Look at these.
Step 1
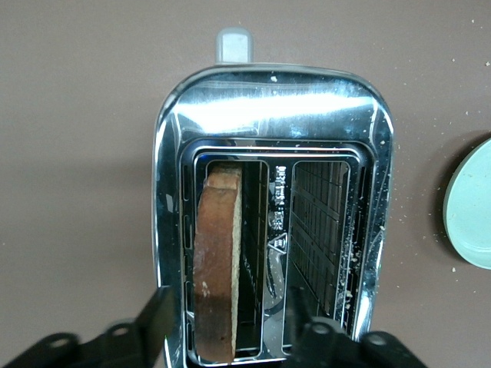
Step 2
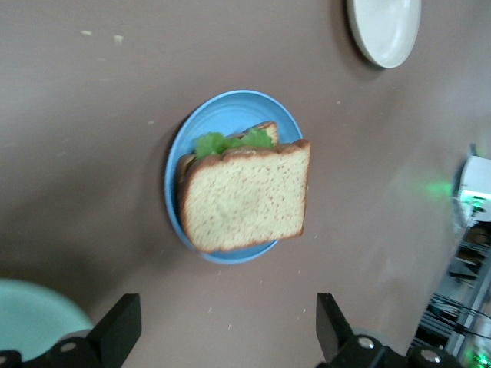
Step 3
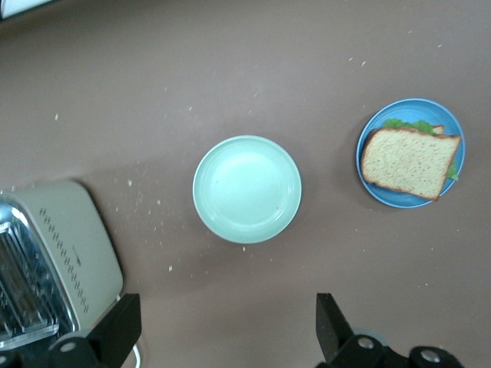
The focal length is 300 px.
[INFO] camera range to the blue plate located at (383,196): 22 inches
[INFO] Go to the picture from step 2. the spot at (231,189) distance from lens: 12 inches
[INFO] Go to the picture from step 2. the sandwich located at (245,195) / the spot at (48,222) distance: 7 inches
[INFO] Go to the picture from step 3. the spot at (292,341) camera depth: 24 inches
